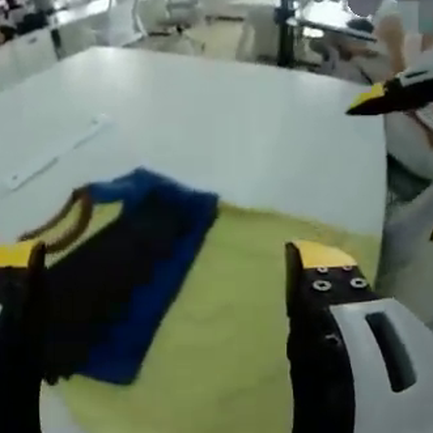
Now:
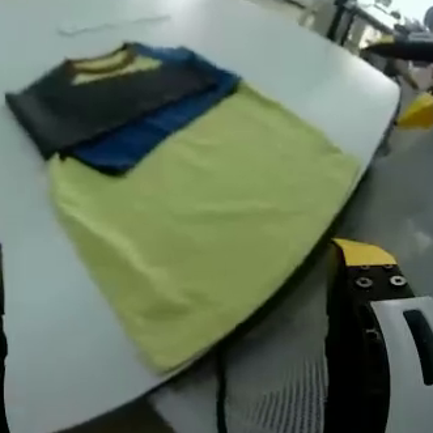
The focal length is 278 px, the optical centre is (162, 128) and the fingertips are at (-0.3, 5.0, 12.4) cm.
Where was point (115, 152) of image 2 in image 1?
[117, 357]
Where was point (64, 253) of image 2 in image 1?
out of view
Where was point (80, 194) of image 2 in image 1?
[99, 408]
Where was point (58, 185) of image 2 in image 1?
[75, 405]
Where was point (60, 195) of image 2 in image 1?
[82, 416]
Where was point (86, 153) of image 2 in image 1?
[89, 366]
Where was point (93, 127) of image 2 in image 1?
[84, 330]
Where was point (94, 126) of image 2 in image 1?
[82, 331]
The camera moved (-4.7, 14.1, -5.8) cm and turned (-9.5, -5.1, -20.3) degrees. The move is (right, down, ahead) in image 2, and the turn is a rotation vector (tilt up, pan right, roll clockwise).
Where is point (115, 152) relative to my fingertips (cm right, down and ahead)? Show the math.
Match in image 1: (117, 357)
Lens distortion: too large to triangulate
Estimated depth ≈ 30.6 cm
Right of the camera = (x − centre x) × depth ÷ focal length = (115 − 162) × 30.6 ÷ 278 = -5.2 cm
Down from the camera = (y − centre y) × depth ÷ focal length = (152 − 128) × 30.6 ÷ 278 = 2.6 cm
Offset = (right, down, depth) − fingertips = (-5.2, 2.6, 30.6) − (-0.3, 5.0, 12.4) = (-4.9, -2.4, 18.2) cm
Between the fingers? no
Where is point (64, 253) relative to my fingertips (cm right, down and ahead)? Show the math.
Match in image 1: out of view, so can't triangulate
Estimated depth ≈ 21.5 cm
Right of the camera ≈ -8.6 cm
Down from the camera ≈ 10.9 cm
Offset = (right, down, depth) − fingertips = (-8.6, 10.9, 21.5) − (-0.3, 5.0, 12.4) = (-8.3, 5.9, 9.1) cm
Between the fingers? no
